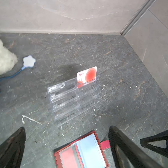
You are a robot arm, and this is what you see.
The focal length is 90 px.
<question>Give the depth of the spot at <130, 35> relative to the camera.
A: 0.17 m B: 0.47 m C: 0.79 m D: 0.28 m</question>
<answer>C</answer>
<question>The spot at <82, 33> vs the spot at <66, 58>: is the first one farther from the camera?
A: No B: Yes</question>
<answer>B</answer>
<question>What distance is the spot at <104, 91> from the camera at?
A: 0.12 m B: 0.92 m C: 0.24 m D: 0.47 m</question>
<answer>D</answer>
